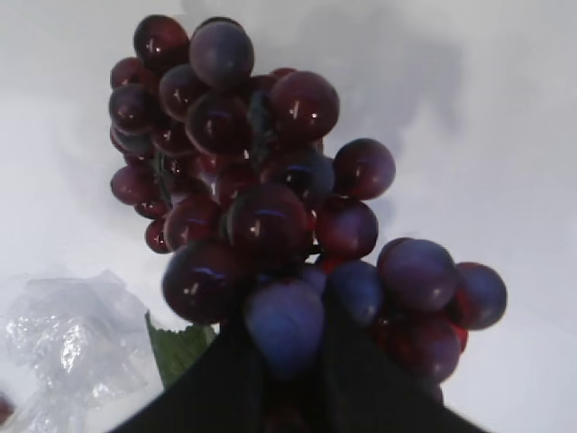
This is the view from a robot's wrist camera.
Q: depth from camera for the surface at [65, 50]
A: 21.7 centimetres.
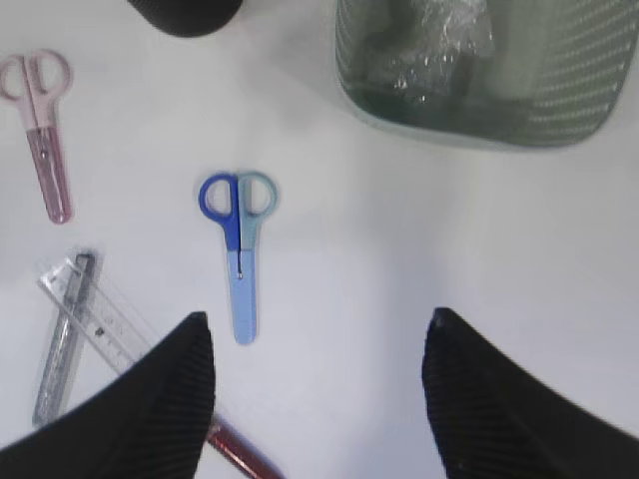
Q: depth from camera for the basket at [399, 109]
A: 33.8 centimetres.
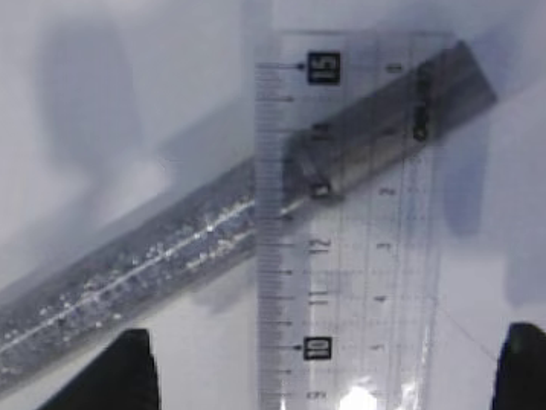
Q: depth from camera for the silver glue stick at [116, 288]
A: 14.0 centimetres.
